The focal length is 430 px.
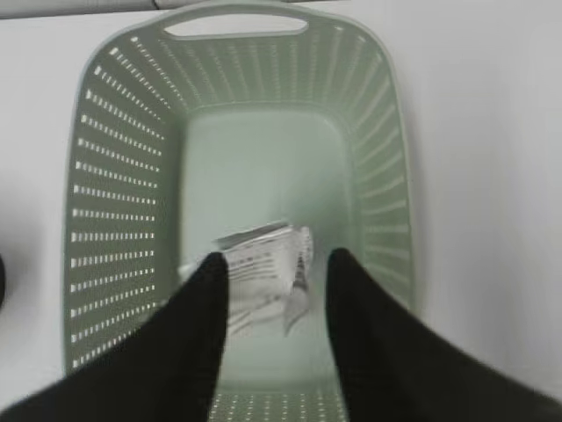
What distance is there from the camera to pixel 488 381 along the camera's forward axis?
6.4 centimetres

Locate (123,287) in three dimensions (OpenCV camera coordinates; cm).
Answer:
(-8.4, 4.9, 22.8)

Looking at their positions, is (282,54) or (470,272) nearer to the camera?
(282,54)

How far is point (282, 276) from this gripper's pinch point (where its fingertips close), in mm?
128

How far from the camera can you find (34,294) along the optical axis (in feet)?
0.915

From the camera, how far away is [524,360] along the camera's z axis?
0.258 metres

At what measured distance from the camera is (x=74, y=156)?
7.81 inches

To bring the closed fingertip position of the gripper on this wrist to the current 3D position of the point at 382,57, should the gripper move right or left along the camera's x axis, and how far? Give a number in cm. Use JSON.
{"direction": "right", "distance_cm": 5.0}

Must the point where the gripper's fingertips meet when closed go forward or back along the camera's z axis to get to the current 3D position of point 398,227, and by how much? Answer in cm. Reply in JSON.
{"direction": "forward", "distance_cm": 8.7}

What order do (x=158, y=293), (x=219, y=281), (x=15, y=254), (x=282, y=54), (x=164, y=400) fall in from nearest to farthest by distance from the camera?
1. (x=164, y=400)
2. (x=219, y=281)
3. (x=282, y=54)
4. (x=158, y=293)
5. (x=15, y=254)

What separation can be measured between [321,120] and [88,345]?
17.8 centimetres

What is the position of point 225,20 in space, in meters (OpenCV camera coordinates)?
(-0.038, -0.115, 0.286)

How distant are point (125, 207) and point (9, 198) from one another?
107mm

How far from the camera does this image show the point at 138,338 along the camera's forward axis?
3.05 inches

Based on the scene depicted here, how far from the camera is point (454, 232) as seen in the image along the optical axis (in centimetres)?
26.5

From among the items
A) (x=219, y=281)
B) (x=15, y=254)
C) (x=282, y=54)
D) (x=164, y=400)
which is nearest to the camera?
(x=164, y=400)

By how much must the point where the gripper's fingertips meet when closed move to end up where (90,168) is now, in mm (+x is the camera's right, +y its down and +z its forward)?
(-92, -38, 87)

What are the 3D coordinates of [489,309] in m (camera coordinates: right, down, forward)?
(0.124, 0.069, 0.261)

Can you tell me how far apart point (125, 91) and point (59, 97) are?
84 millimetres

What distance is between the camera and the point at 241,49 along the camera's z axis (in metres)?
0.226

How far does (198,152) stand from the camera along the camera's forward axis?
278 mm

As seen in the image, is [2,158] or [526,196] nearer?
[526,196]

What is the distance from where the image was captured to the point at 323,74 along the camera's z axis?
243 mm

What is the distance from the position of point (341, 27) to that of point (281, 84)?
0.060 meters

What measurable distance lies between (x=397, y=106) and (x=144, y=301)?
6.79 inches

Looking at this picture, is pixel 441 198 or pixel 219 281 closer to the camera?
pixel 219 281

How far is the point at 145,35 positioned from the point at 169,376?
0.186m
